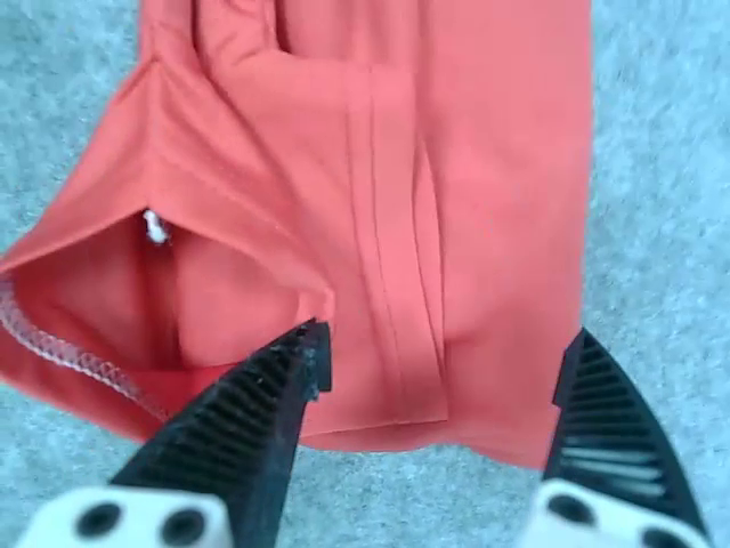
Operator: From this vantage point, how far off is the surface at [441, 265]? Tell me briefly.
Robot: Looks like 15.9 centimeters.
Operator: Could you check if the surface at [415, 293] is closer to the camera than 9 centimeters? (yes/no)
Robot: no
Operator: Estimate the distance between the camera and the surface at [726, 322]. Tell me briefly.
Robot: 20.2 centimeters.
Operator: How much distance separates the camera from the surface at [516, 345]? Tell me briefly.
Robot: 16.5 centimeters.
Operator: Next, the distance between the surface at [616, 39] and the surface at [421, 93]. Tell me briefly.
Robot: Around 6.3 centimeters, point to point.
